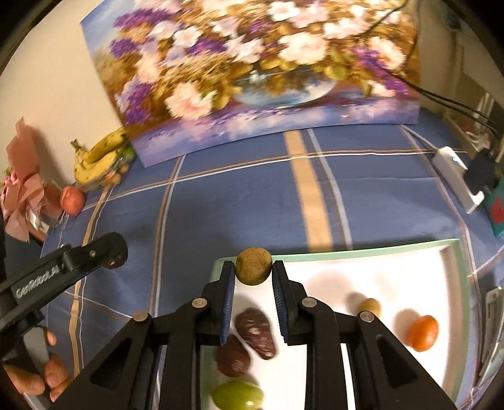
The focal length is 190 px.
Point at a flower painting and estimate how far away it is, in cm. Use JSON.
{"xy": [191, 76], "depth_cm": 23.3}
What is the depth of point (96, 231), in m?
0.30
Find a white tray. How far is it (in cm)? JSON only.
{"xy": [408, 266], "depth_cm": 15.7}
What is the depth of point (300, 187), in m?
0.23
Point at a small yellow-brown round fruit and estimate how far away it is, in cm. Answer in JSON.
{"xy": [254, 262], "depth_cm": 11.5}
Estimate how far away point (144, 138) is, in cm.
31.0
